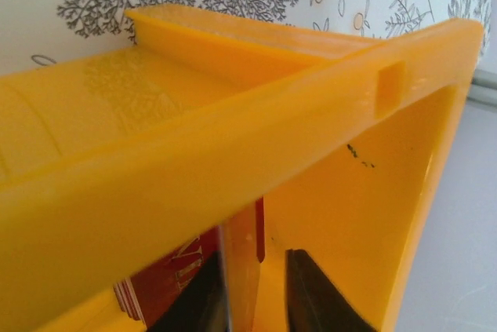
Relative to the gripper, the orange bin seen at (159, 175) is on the left.
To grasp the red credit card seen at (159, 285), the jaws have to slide left.
